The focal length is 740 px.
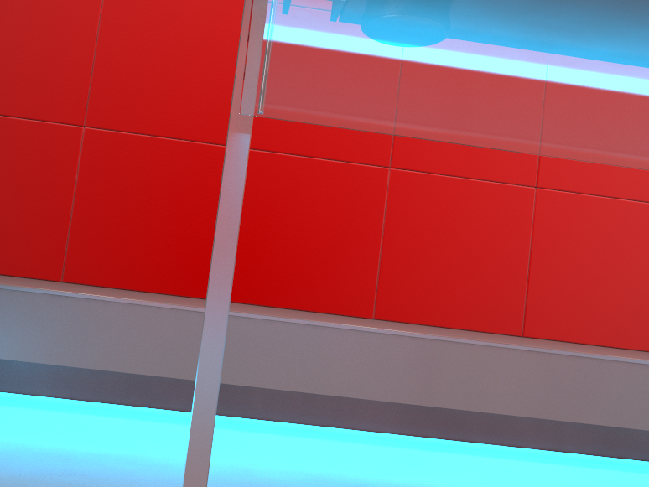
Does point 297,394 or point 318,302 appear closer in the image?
point 297,394

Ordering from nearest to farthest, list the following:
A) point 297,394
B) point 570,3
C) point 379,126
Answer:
point 570,3
point 379,126
point 297,394

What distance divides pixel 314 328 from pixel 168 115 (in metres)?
1.09

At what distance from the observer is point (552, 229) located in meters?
2.53

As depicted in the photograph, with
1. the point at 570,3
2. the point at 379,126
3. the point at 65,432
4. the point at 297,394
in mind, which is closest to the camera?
the point at 570,3

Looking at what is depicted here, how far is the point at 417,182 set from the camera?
2.47 meters

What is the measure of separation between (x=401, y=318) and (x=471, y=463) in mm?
888

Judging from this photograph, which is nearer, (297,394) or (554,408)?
(554,408)

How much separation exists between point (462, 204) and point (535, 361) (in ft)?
3.00

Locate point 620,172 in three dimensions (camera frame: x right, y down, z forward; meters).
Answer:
(1.00, -0.24, 2.57)

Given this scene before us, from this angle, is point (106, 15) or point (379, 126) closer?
point (379, 126)

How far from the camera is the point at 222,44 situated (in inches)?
94.7

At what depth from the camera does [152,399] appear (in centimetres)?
173

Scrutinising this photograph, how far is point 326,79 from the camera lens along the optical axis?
57 cm

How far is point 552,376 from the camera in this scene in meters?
1.66

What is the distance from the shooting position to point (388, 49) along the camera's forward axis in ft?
1.61

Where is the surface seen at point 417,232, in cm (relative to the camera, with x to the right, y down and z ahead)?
(31, -4, 246)

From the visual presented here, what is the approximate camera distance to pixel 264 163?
2404mm

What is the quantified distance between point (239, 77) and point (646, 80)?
16.3 inches

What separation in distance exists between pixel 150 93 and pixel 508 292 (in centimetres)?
134

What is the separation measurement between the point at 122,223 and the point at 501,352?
1.27 metres

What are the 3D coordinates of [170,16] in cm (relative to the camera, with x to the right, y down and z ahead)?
(-50, -74, 239)

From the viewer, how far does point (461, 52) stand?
0.48 meters
